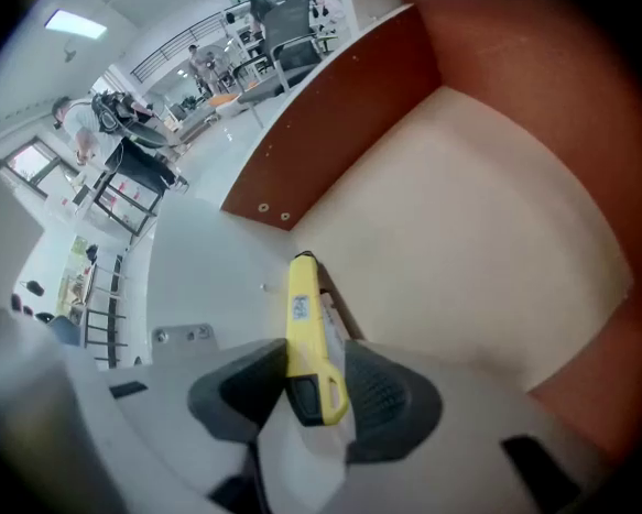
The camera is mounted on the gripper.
**Question:** I need to know which is nearer the camera, the point at x=322, y=175 or the point at x=293, y=151.
**Answer:** the point at x=293, y=151

**Question:** At what distance from the camera does the point at x=363, y=233 appear?
**Answer:** about 15.6 centimetres

**Question:** How far does the camera sit from the point at x=347, y=143?
**Answer:** about 14.9 centimetres

**Question:** Can you estimate how far the point at x=251, y=178 is from the point at x=322, y=175?
**Answer:** about 7.4 centimetres

**Question:** Please tell me the depth of the point at x=372, y=238 as seen from the camera.
**Answer:** about 15.1 centimetres

**Question:** How far away does the point at x=251, y=178 sit from the point where this was shot?
**Answer:** about 14.1 centimetres

**Question:** I'm checking: the point at x=290, y=140 further than 10 centimetres from the camera? Yes or no?
**Answer:** yes

**Question:** How far apart, point to point, are the point at x=290, y=140 and the point at x=347, y=143?
**Answer:** about 5.9 centimetres

